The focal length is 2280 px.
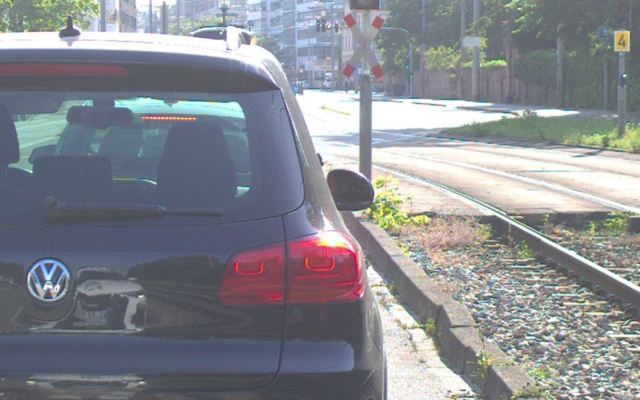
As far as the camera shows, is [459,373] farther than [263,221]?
Yes

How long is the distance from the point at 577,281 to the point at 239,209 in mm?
11752

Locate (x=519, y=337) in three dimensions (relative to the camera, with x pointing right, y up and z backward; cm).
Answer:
(118, -81, -1356)

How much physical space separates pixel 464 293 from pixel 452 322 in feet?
3.15

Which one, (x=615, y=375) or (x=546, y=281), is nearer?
(x=615, y=375)

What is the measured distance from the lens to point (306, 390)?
5889 millimetres

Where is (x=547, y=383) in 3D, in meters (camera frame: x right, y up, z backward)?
(1.09, -0.87, -10.98)

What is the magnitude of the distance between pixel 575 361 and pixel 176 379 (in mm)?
7157

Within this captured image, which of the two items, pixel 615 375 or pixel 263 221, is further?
pixel 615 375

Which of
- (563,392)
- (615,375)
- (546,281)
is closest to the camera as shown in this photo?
(563,392)

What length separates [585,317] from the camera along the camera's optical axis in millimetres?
14793

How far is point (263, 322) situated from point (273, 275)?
0.40 feet

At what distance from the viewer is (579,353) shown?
13.0 m

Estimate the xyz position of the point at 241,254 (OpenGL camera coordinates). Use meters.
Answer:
(-0.20, -0.14, -5.70)

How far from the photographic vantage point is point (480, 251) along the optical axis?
20507 mm

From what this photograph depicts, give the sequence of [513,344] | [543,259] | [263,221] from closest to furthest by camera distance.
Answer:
[263,221] → [513,344] → [543,259]

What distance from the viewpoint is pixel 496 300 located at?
1557 centimetres

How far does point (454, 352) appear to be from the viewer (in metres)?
13.5

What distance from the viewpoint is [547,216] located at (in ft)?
76.7

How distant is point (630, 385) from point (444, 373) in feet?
4.05

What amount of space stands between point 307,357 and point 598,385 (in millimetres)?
5878

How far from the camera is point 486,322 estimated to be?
13.7 meters

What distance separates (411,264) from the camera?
1807cm
